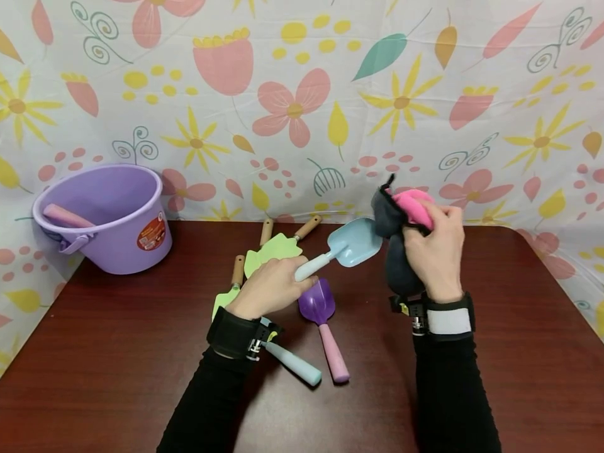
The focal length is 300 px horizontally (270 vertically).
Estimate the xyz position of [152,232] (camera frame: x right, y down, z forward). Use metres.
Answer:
(-0.288, 0.012, 0.564)

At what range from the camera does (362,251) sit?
46.9 cm

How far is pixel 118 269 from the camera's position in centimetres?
60.4

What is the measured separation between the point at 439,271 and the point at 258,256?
0.379 meters

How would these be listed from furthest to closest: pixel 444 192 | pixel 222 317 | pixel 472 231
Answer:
pixel 472 231, pixel 444 192, pixel 222 317

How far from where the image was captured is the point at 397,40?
0.409 m

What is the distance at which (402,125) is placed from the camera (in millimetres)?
507

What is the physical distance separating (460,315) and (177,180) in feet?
1.885

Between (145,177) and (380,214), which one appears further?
(145,177)

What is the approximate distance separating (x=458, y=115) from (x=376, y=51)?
0.570 ft

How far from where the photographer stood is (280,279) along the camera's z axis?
1.339 feet

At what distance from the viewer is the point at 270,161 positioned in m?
0.584

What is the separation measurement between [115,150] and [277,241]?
1.272ft

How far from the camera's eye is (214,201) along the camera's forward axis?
0.676 meters

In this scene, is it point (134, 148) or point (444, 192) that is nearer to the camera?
point (134, 148)

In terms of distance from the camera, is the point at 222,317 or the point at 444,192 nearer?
the point at 222,317

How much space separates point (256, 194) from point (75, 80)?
1.220 ft

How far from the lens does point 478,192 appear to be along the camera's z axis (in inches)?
25.48

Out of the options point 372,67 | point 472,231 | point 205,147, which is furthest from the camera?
point 472,231

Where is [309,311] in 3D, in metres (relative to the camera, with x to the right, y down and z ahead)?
(0.012, 0.173, 0.550)

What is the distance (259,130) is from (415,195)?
291 millimetres

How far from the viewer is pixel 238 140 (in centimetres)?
54.2

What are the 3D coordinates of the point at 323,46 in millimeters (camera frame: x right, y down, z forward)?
(31, -286, 429)
